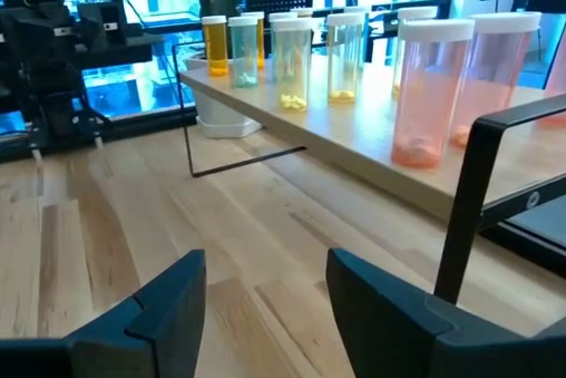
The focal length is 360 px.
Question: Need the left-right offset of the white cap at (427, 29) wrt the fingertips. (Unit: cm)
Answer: right by 6.8

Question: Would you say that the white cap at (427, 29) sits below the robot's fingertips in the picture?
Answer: no

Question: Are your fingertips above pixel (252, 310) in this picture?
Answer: yes

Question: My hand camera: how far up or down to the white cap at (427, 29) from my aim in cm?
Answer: up by 7.0

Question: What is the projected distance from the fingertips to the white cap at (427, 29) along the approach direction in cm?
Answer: 6.9

